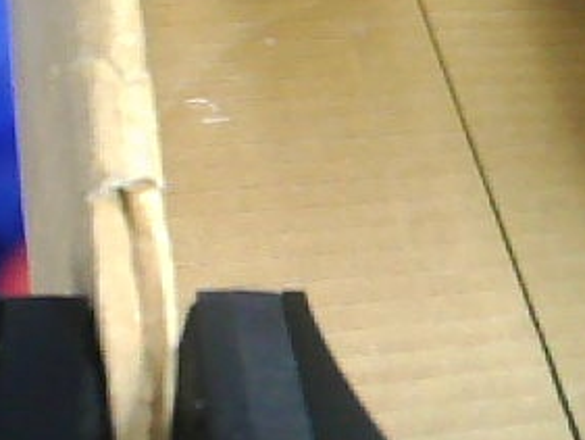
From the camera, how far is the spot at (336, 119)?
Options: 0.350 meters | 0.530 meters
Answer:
0.350 meters
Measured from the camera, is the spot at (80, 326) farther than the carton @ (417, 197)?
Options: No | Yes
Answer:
No
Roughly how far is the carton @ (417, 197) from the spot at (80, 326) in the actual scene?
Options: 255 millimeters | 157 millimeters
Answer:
255 millimeters
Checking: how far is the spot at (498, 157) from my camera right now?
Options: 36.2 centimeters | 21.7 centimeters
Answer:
36.2 centimeters
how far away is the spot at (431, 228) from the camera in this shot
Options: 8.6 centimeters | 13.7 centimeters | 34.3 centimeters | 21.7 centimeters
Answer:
34.3 centimeters
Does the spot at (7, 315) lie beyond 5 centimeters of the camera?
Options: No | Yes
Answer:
Yes
